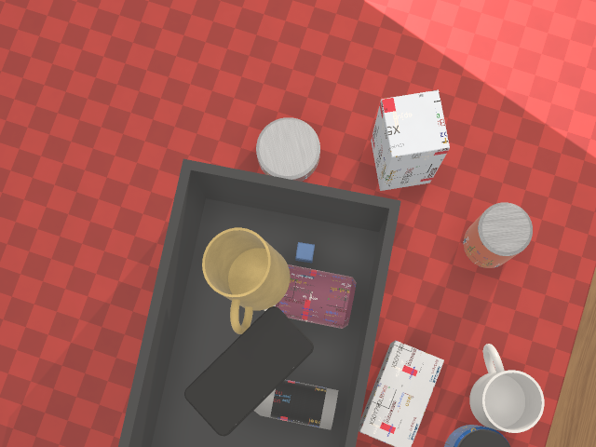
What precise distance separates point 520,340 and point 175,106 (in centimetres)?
55.8

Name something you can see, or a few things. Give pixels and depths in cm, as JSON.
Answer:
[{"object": "mug", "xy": [243, 270], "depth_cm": 121.8}, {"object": "jar", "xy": [318, 297], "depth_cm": 120.5}]

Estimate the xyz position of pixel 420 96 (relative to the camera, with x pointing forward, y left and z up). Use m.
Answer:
(1.125, -0.143, 0.148)

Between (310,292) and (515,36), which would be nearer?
(310,292)

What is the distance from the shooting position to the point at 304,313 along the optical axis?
1.214 m

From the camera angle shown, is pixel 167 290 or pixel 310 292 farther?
pixel 310 292

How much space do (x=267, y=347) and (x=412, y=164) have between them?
280 millimetres

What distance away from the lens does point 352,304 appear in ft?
4.168

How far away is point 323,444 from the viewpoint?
1.240 metres

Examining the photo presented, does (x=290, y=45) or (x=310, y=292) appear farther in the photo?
(x=290, y=45)

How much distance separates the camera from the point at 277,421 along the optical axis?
1.245 meters

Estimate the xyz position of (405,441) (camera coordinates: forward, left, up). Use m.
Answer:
(1.168, -0.130, -0.264)

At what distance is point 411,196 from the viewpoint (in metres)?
1.298

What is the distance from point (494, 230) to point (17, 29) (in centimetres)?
71.1

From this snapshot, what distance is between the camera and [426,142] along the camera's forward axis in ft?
3.660

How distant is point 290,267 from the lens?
1.227m

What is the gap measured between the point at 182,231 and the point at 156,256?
145mm

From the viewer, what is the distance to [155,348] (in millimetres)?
1133
